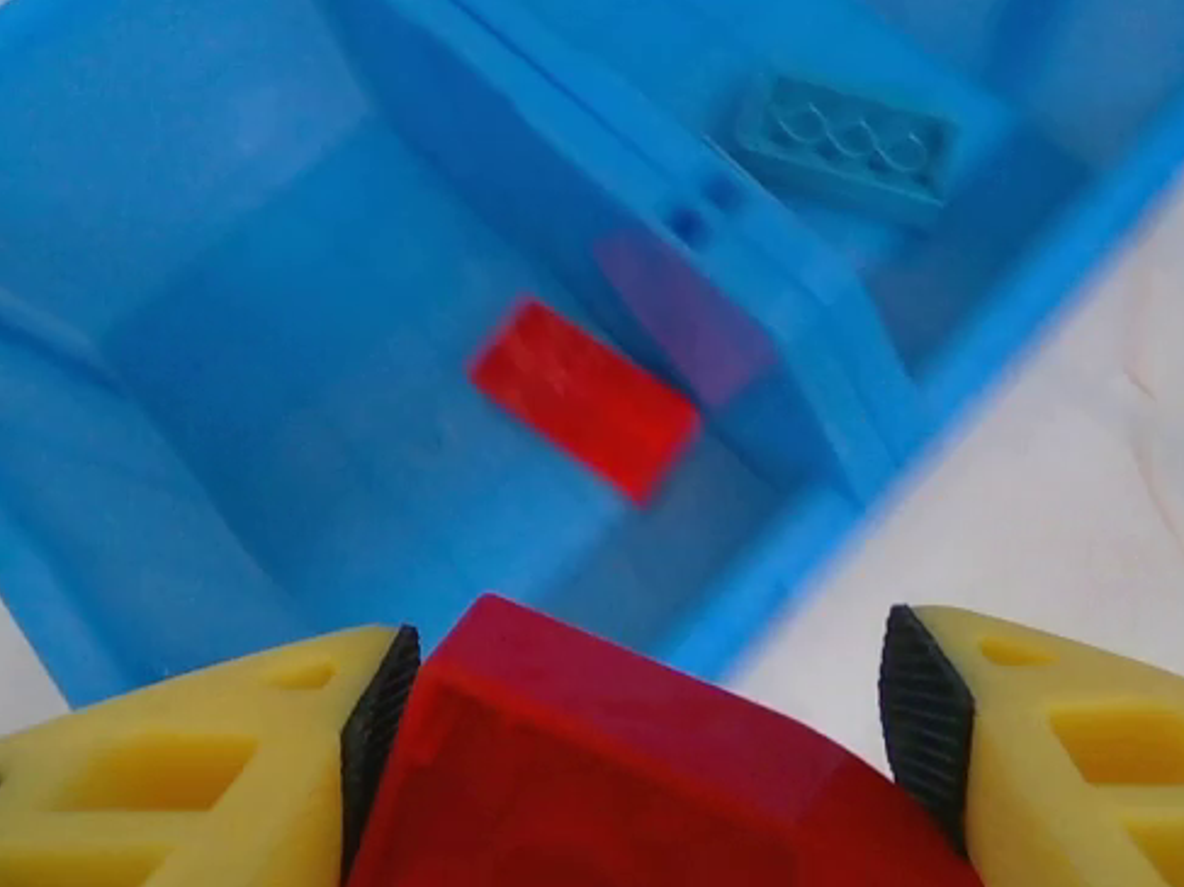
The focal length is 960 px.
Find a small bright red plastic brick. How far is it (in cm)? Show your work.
Location: (548, 373)
Endpoints: (498, 335), (675, 460)
Size in the image = sqrt((675 - 498)**2 + (460 - 335)**2) = 217 px
Real size ~ 6.5 cm
Distance = focal length * real size / size in the image = 960 * 6.5 / 217 = 28.8 cm
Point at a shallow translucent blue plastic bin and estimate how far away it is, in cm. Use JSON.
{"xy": [446, 52], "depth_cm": 22.8}
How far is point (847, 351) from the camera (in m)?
0.200
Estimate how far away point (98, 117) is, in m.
0.267
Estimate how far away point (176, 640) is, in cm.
20.1
